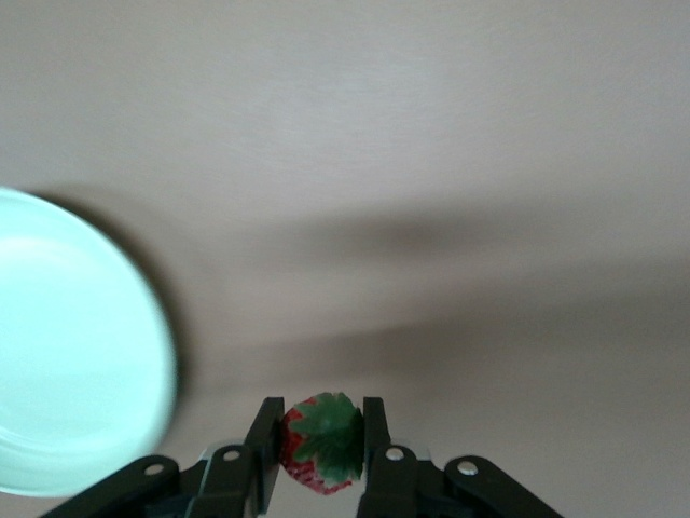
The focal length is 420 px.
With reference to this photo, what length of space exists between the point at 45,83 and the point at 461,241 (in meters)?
0.26

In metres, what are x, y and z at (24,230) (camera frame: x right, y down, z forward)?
(-0.198, -0.020, 0.253)

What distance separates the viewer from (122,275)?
0.835ft

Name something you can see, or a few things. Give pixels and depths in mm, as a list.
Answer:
- green leafy cap (320,442): 138 mm

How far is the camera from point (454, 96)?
0.23 meters

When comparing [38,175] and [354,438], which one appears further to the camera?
[38,175]

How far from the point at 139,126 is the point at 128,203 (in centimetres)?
4.6

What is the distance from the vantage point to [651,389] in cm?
25.5

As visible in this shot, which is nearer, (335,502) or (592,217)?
(592,217)

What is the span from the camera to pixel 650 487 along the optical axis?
0.882 feet

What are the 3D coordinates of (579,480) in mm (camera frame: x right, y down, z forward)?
(151, 142, 271)

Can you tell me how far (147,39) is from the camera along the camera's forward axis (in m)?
0.23

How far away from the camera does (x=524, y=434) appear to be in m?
0.27

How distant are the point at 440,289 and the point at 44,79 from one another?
26.1 cm

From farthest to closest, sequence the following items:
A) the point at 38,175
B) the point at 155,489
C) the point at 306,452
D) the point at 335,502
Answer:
the point at 335,502 → the point at 38,175 → the point at 306,452 → the point at 155,489

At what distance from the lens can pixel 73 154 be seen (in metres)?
0.25

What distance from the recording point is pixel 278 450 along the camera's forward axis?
0.15m

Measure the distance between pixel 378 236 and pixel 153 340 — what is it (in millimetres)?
153
